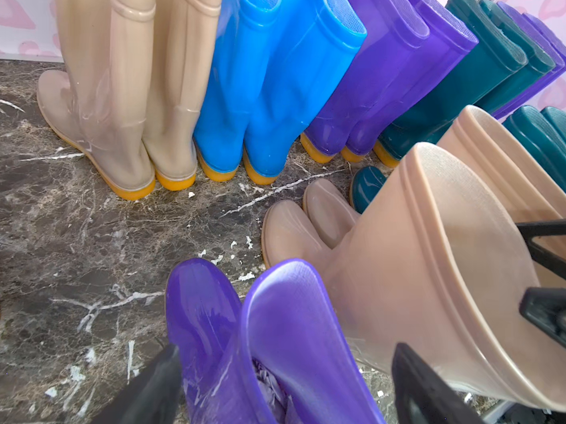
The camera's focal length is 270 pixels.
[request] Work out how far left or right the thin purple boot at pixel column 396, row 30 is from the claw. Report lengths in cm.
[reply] right 13.6 cm
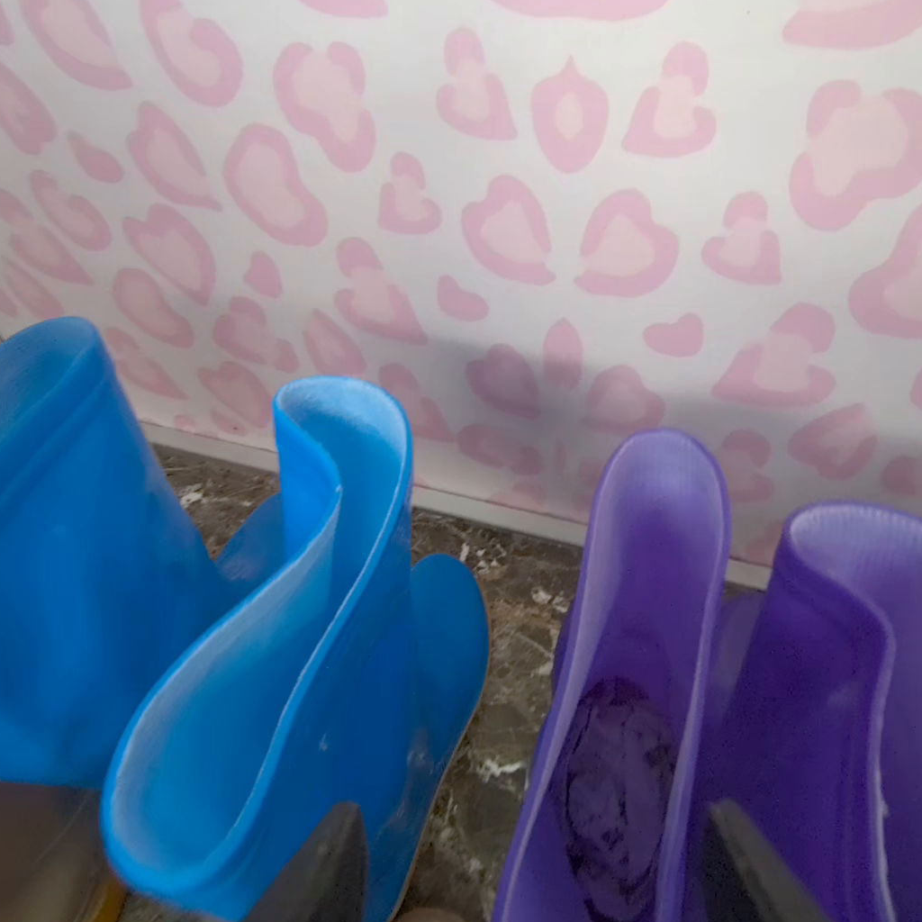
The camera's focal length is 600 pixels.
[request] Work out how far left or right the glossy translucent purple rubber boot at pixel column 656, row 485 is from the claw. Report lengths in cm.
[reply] right 4.4 cm
